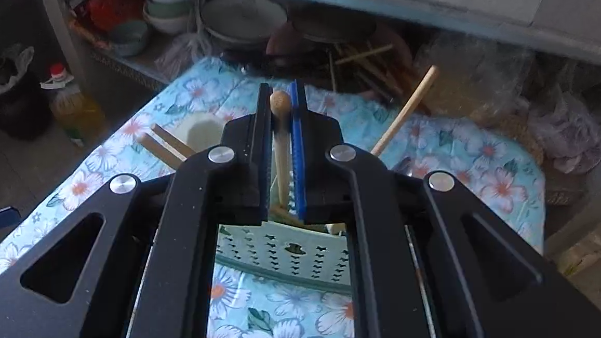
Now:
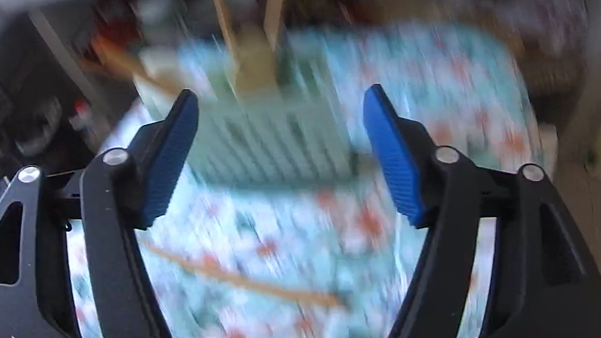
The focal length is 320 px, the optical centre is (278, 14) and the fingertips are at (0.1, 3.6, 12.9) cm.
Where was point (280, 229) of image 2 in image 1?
[300, 331]
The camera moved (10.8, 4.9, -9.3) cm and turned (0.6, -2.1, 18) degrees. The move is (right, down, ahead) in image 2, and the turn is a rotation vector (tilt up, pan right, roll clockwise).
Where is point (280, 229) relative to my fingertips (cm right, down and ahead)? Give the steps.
Same point in image 1: (300, 331)
Lens distortion: too large to triangulate
Depth ≈ 26.0 cm
Right of the camera ≈ 0.2 cm
Down from the camera ≈ 20.9 cm
Offset = (right, down, depth) − fingertips = (0.2, 20.9, 26.0) − (0.1, 3.6, 12.9) = (0.1, 17.3, 13.1) cm
Between the fingers? no
